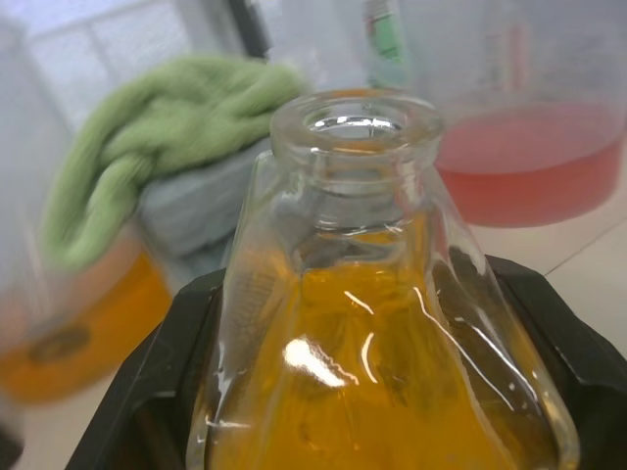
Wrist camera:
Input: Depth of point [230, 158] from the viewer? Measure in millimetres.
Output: 233mm
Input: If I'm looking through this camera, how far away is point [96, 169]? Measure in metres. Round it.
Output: 0.22m
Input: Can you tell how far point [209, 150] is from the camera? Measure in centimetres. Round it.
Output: 22cm
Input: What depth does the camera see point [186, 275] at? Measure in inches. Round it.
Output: 9in
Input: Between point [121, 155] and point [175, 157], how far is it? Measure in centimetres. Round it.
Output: 3cm
